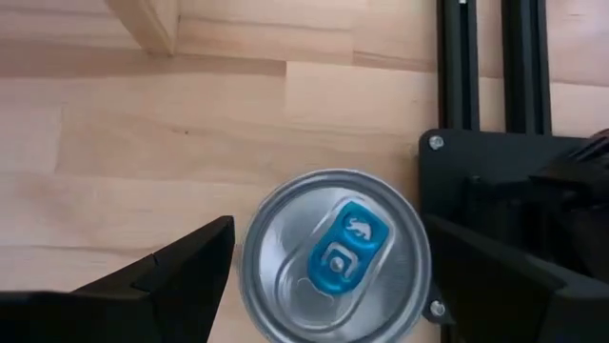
Check whether the black plate at [494, 191] sits less than 7.9 in away from the jaw tips.
[A] Yes
[B] No
-> A
